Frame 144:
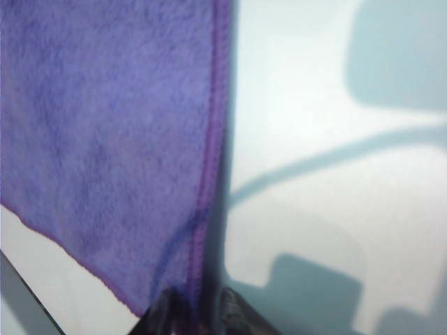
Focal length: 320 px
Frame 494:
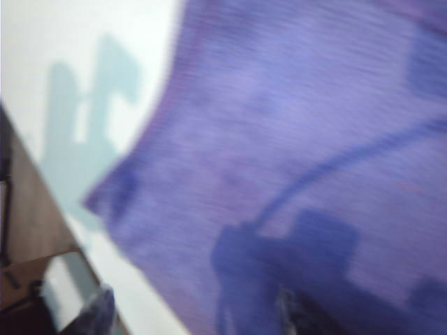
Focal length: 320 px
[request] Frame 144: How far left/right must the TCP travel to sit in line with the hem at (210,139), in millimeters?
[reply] Right by 3mm
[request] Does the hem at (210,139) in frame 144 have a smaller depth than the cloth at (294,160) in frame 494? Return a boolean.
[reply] True
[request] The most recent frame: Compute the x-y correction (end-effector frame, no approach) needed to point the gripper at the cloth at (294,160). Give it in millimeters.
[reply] Right by 32mm; up by 23mm
